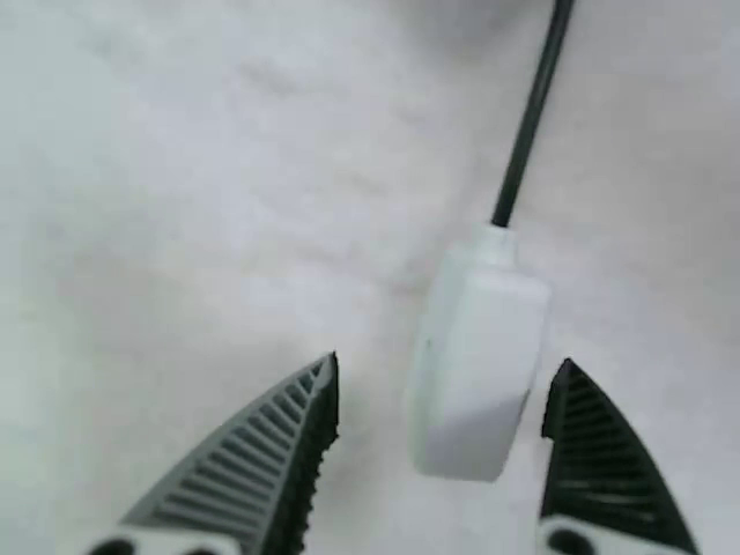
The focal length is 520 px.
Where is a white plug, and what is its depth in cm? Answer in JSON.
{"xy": [479, 340], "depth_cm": 10.9}
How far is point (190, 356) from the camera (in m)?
0.152
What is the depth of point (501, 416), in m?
0.111
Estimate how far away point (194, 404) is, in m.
0.157
